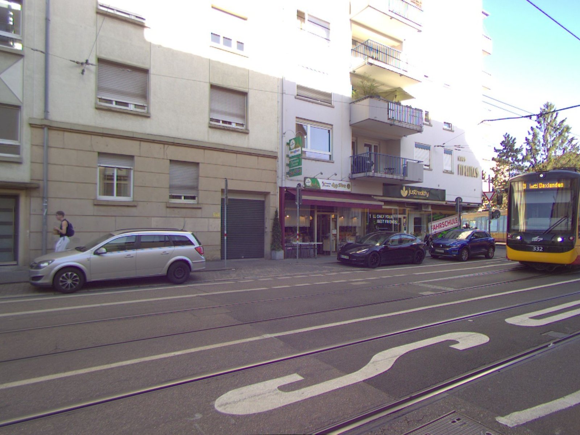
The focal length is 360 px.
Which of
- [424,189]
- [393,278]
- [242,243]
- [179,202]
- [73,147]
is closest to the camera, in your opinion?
[393,278]

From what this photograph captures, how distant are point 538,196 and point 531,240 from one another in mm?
1678

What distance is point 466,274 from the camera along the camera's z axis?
423 inches

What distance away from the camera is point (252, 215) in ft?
53.8

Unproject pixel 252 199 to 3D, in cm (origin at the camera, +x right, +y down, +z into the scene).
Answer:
(-172, -78, 1639)

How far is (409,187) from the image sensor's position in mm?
21934

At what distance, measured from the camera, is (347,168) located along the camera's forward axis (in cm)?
1908

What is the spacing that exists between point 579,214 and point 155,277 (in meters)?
14.2

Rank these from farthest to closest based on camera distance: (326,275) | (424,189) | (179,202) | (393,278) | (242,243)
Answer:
(424,189), (242,243), (179,202), (326,275), (393,278)

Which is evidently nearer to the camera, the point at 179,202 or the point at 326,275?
the point at 326,275

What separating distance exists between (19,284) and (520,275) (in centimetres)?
1395

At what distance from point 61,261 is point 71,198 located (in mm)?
4276

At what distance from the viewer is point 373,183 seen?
20.2 meters

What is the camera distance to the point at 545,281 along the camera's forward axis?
31.4 ft

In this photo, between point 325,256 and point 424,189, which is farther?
point 424,189

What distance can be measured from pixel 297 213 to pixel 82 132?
9.95 metres

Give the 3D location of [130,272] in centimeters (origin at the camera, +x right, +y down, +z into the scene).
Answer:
(-426, 143, 958)

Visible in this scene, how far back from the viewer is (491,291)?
8.01 m

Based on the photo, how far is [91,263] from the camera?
29.8 feet

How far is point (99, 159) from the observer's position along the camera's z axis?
12.8m

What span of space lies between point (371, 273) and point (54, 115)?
38.2 ft

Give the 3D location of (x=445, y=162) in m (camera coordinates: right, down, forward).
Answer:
(10.50, -3.59, 24.09)

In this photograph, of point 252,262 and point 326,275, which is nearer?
point 326,275
